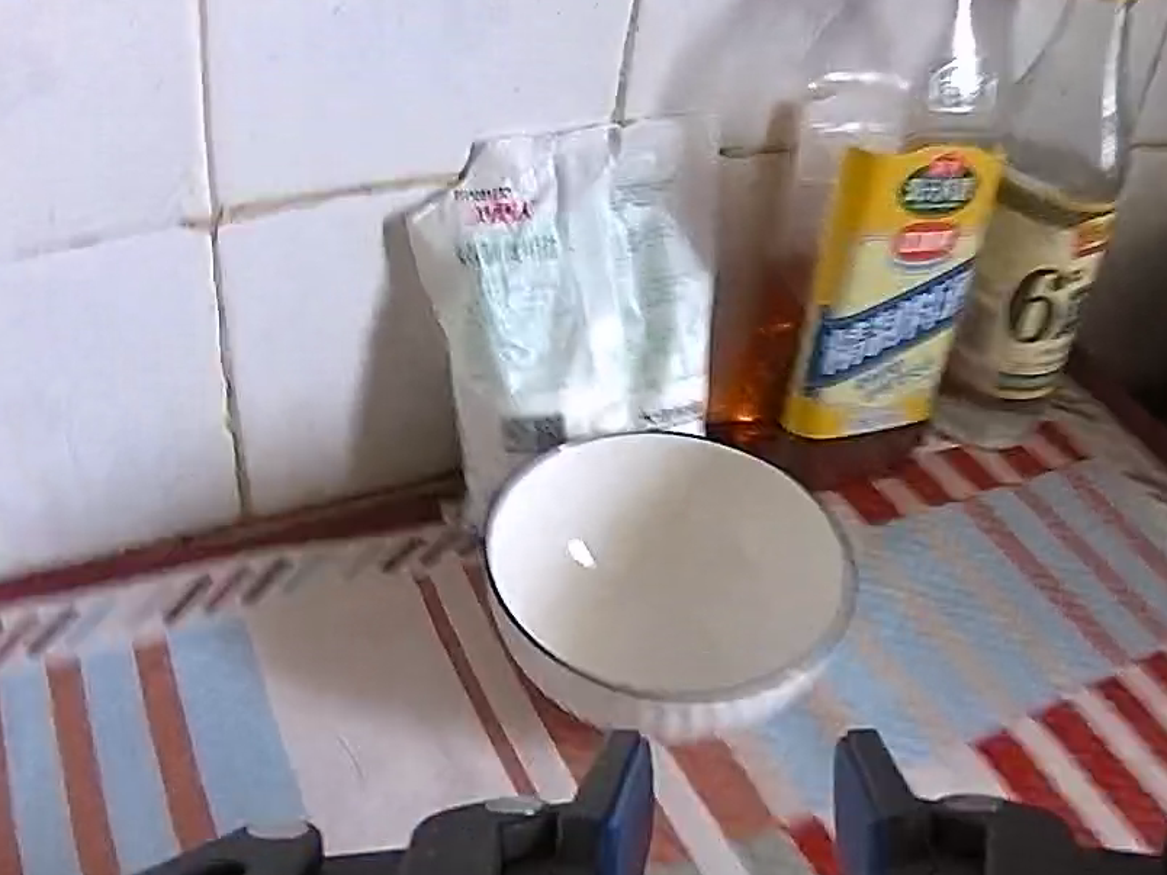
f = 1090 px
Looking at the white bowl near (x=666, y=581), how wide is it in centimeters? 11.5
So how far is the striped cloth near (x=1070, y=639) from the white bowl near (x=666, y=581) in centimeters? 17.1
